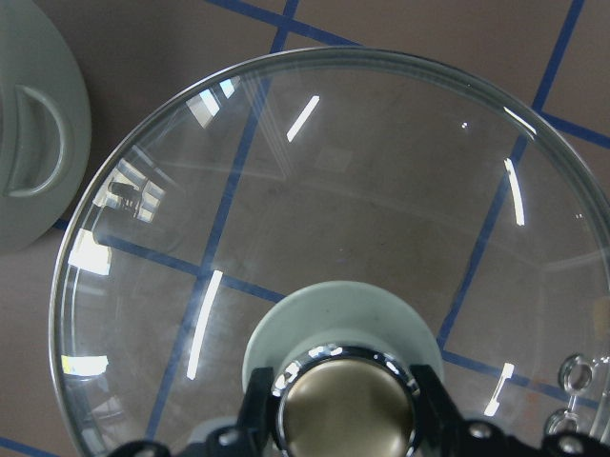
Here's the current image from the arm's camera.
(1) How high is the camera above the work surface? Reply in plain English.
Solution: It's 40.6 centimeters up.
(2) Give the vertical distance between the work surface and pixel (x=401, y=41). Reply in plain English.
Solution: It's 0.0 centimeters up.
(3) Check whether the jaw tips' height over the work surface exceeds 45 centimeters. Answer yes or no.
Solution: no
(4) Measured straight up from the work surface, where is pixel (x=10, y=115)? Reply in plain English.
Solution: It's 14.1 centimeters up.
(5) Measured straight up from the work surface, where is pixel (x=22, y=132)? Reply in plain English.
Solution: It's 13.0 centimeters up.
